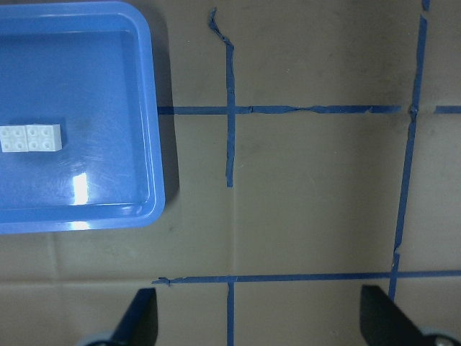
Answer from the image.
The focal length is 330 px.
Query: how much left or right till im lined up with the block seen at (13,137)
(in inches) Roughly is fine.
Result: left by 11 inches
Query: Would a 20 inches advance of the TCP along its approach vector fall short of the block seen at (13,137)?
Result: no
Query: how far up or down should you move the gripper, in its own frame, to line up on the block seen at (13,137), in inches? Roughly is fine.
Result: up by 3 inches
